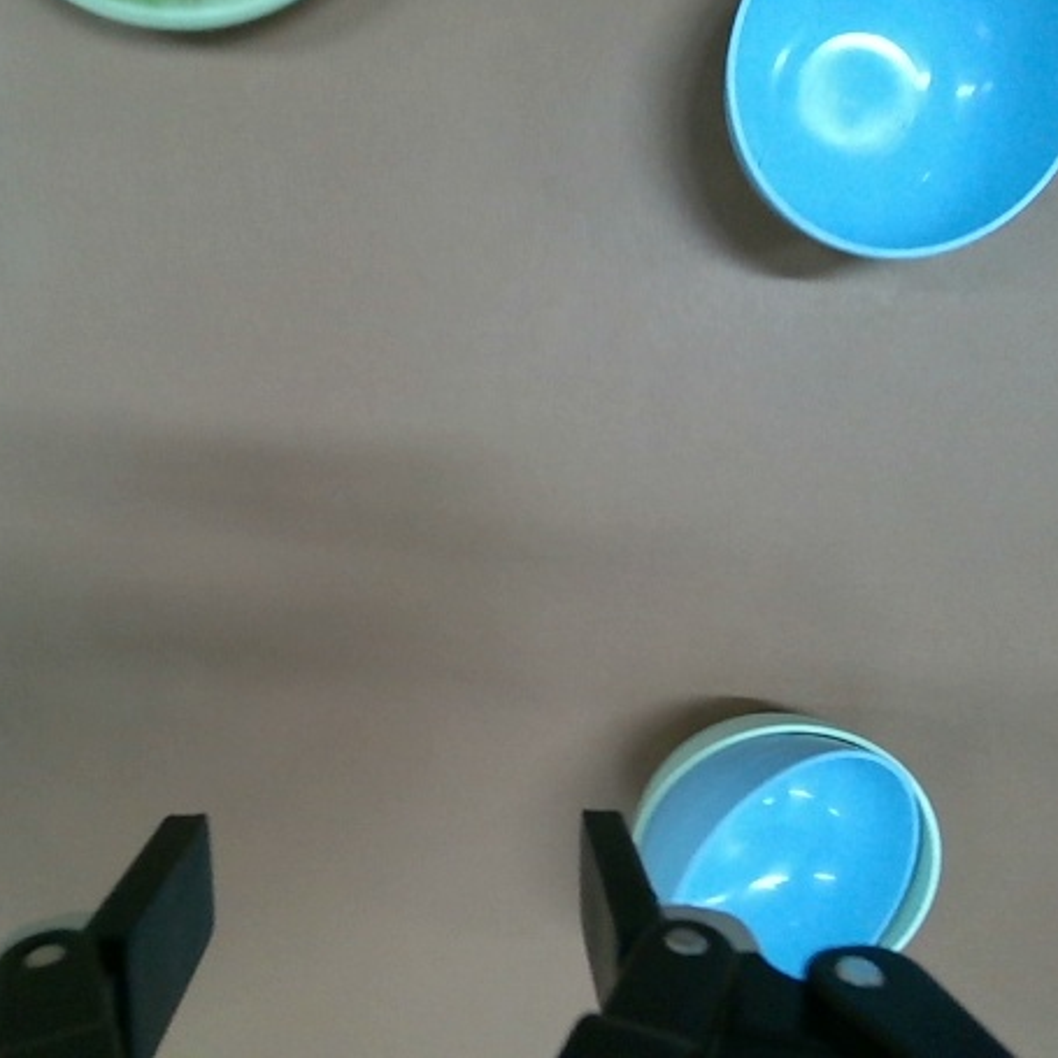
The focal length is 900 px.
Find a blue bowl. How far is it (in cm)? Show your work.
Pixel: (796, 859)
Endpoints: (663, 765), (927, 913)
Span in pixels = √((927 − 663)² + (913 − 765)²) = 303 px
Actual span ≈ 13.3 cm
Distance from the camera = focal length × actual span ÷ span in pixels = 900 × 13.3 ÷ 303 = 39.5 cm
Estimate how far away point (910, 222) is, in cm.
35.7
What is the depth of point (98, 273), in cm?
39.6
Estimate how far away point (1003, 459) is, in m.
0.407
